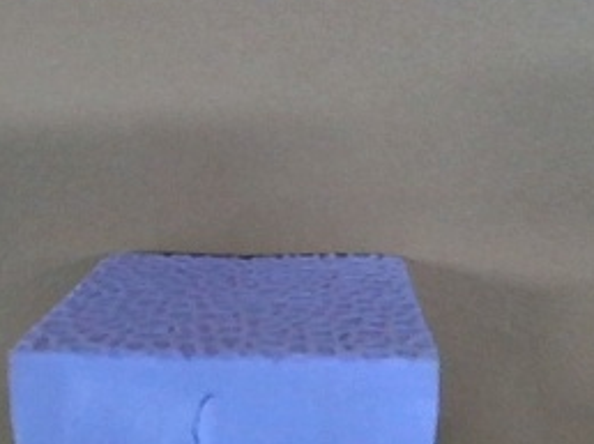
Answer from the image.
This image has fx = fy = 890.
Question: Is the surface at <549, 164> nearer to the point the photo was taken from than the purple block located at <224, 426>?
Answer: No.

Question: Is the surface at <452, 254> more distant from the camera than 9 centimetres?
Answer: Yes.

